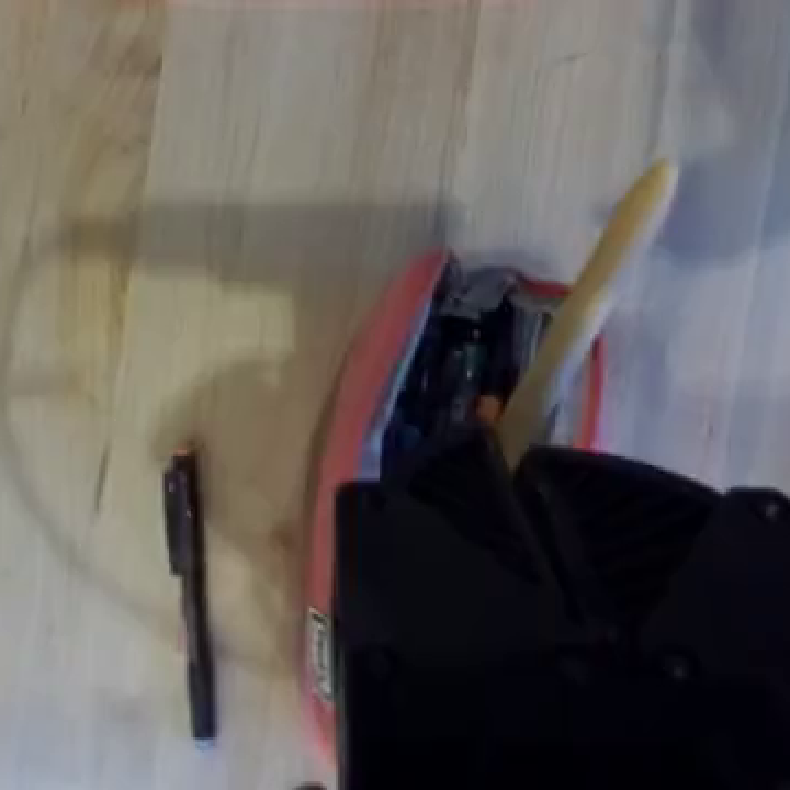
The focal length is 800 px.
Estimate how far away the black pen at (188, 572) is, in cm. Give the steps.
Actual size ≈ 13.1 cm
Opposite edges: (177, 453), (206, 746)
Size in the image = √((206 - 177)² + (746 - 453)²) = 294 px
Depth = focal length · actual size / size in the image = 800 · 13.1 / 294 = 35.6 cm
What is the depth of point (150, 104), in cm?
35.5
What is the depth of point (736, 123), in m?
0.369
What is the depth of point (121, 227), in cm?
35.6
